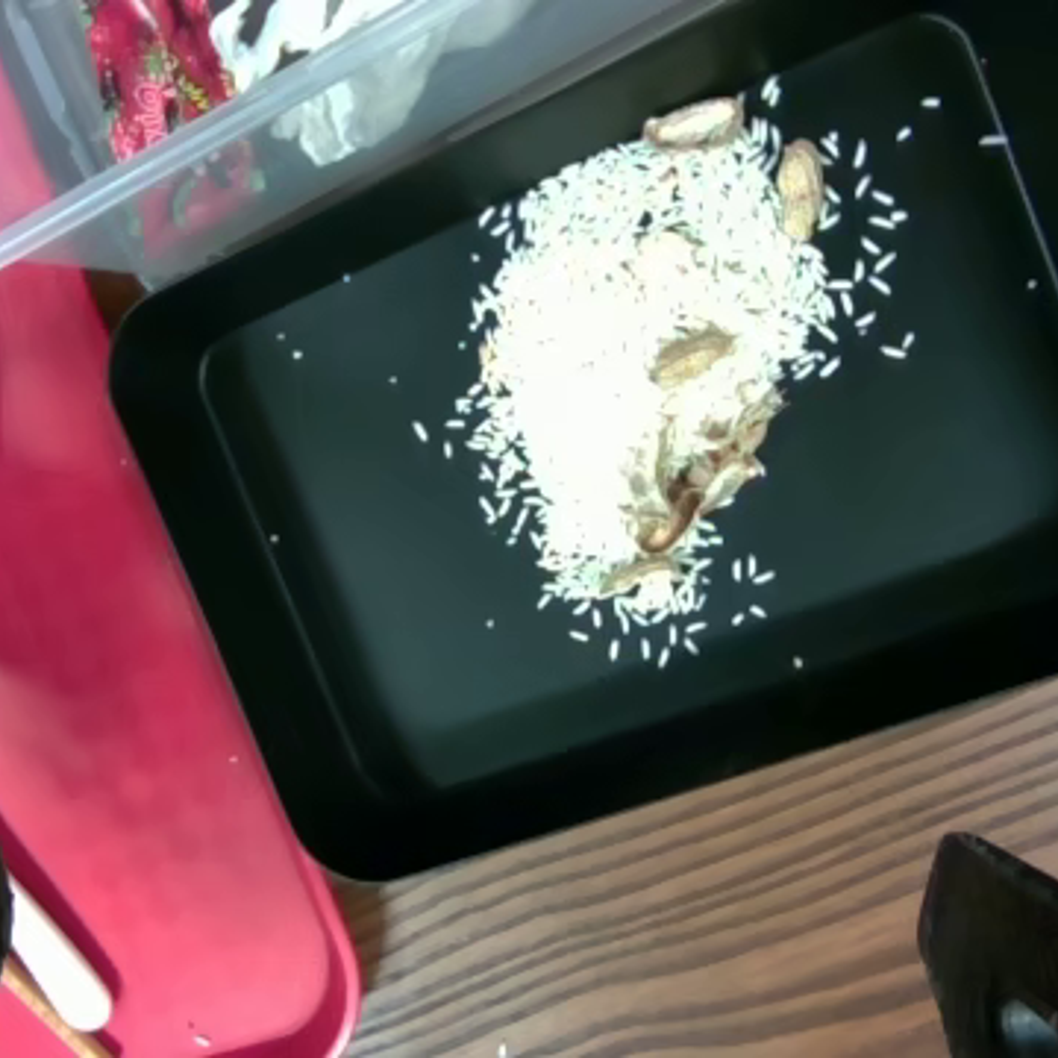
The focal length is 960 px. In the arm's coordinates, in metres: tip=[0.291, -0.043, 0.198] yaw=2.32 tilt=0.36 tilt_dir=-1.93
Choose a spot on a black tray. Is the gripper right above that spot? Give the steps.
Black tray: at (1006, 515)
Spot straight below the gripper: (576, 570)
Error right in the image ≈ 0.123 m
Error up in the image ≈ 0.019 m
Image right, in the arm's axes = (cos(yaw), sin(yaw)) = (cos(2.32), sin(2.32)) = (-0.681, 0.732)
Image up, in the arm's axes = (-sin(yaw), cos(yaw)) = (-0.732, -0.681)
Move = error right × image right + error up × image up = 0.123 × (-0.681, 0.732) + 0.019 × (-0.732, -0.681) = (-0.098, 0.077) m
Target = tip + move = (0.291, -0.043) + (-0.098, 0.077) = (0.193, 0.034) m
Length of the move = √((-0.098)² + 0.077²) = 0.125 m
Lined up (within 0.02 m)? 0.125 ≥ 0.02, so no
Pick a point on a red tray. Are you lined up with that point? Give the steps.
Red tray: at (33, 603)
Spot straight below the gripper: (576, 570)
Error right in the image ≈ -0.190 m
Error up in the image ≈ -0.019 m
Image right, in the arm's axes = (cos(yaw), sin(yaw)) = (cos(2.32), sin(2.32)) = (-0.681, 0.732)
Image up, in the arm's axes = (-sin(yaw), cos(yaw)) = (-0.732, -0.681)
Move = error right × image right + error up × image up = -0.190 × (-0.681, 0.732) + (-0.019) × (-0.732, -0.681) = (0.143, -0.126) m
Target = tip + move = (0.291, -0.043) + (0.143, -0.126) = (0.434, -0.169) m
Length of the move = √(0.143² + (-0.126)²) = 0.191 m
Lined up (within 0.02 m)? 0.191 ≥ 0.02, so no
